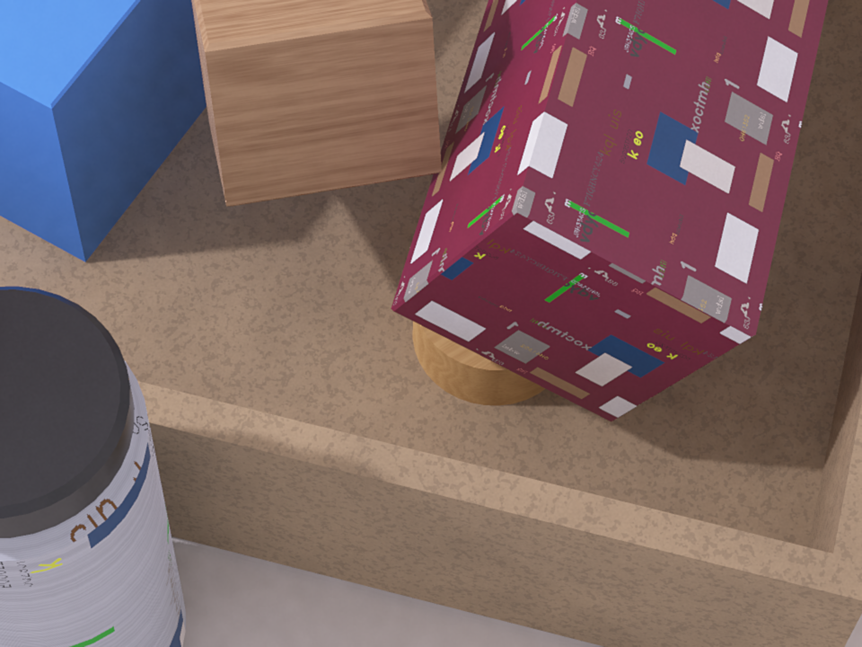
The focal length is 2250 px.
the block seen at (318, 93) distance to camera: 62 centimetres.
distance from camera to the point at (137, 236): 70 centimetres.
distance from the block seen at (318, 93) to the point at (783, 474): 18 centimetres.
